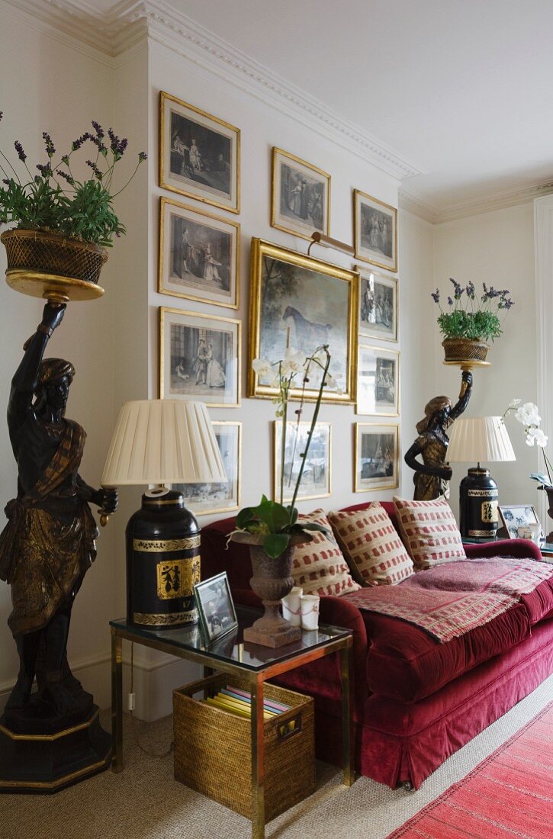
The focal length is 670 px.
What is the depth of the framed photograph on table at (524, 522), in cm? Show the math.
Edges: (502, 525), (541, 525)
Physical size ~ 27.2 cm
Size in pixels = 541 - 502 = 39 px
Distance = focal length * physical size / size in pixels = 670 * 27.2 / 39 = 467.3 cm
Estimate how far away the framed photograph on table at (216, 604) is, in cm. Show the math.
Edges: (208, 578), (222, 638)
Physical size ~ 22.8 cm
Size in pixels = sqrt((222 - 208)**2 + (638 - 578)**2) = 62 px
Distance = focal length * physical size / size in pixels = 670 * 22.8 / 62 = 246.4 cm
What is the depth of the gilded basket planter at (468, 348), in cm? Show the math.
Edges: (443, 351), (489, 349)
Physical size ~ 33.5 cm
Size in pixels = sqrt((489 - 443)**2 + (351 - 349)**2) = 46 px
Distance = focal length * physical size / size in pixels = 670 * 33.5 / 46 = 487.9 cm
